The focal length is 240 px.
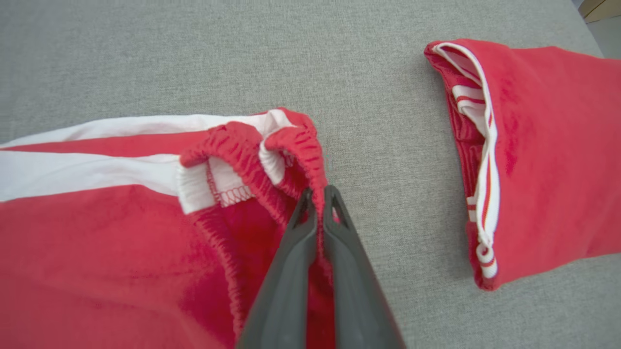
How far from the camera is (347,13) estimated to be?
0.203 metres

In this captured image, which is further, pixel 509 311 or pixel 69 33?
pixel 69 33

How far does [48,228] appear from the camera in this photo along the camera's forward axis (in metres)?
0.136

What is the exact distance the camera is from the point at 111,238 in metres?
0.139

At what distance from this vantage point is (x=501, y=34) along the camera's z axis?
210 mm

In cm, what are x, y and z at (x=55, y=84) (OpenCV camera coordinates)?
(-19.2, -6.8, 17.1)

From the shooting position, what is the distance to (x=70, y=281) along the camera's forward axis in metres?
0.132

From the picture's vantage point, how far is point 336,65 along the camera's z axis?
0.186 metres

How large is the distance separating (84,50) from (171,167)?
14.0cm

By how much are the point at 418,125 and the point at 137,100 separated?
0.205 meters

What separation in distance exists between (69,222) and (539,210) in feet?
0.935

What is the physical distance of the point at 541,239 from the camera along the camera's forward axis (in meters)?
0.139

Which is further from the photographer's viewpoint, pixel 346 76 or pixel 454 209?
pixel 346 76

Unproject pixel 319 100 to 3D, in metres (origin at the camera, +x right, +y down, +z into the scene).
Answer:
(0.008, -0.054, 0.177)

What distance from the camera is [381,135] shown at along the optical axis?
17.2cm

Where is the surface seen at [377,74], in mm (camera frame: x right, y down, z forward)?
(53, -77, 186)

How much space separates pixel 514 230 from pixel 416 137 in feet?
0.269

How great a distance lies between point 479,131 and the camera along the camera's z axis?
0.161m

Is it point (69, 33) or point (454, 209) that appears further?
point (69, 33)

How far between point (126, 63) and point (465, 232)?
0.274m

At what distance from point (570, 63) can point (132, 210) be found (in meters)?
0.333
